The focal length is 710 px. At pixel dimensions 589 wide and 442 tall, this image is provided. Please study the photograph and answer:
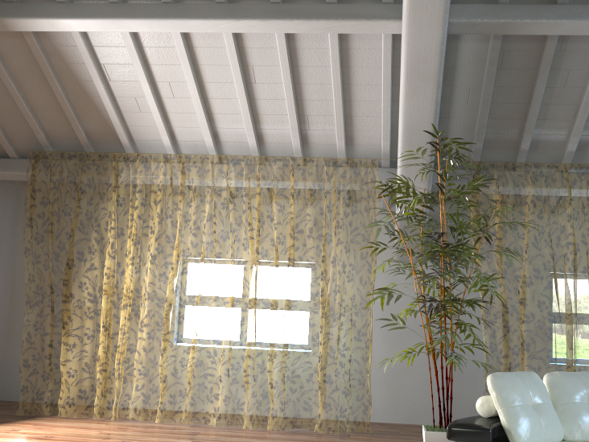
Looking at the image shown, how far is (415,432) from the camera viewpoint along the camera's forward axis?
674 cm

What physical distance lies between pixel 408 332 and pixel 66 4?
4.46m

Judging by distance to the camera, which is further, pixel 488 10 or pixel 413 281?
pixel 413 281

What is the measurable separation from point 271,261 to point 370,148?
7964 mm

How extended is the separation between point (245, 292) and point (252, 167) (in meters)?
2.63

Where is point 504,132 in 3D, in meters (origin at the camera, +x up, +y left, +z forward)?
(0.81, -1.93, 6.48)

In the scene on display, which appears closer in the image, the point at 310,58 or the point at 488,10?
the point at 488,10

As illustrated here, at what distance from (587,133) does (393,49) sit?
6.65ft

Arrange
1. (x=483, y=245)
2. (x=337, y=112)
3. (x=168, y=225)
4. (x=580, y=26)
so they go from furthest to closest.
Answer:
(x=168, y=225), (x=483, y=245), (x=337, y=112), (x=580, y=26)

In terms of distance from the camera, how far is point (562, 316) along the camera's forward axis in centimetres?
1173

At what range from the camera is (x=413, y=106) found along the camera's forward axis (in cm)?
550

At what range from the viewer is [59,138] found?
727cm

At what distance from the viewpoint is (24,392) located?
53.3 feet

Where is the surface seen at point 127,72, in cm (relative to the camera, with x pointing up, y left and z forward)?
(132, 147, 637)

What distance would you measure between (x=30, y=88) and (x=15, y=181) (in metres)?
1.65

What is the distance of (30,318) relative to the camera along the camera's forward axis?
1666 cm

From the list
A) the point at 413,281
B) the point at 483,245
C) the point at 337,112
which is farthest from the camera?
the point at 483,245

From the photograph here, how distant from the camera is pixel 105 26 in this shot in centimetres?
559

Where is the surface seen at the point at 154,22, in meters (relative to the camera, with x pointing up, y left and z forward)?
(1.52, 1.07, 5.50)

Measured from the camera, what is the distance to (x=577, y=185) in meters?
11.7

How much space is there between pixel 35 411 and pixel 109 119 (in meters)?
10.9

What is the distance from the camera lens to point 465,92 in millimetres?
6117
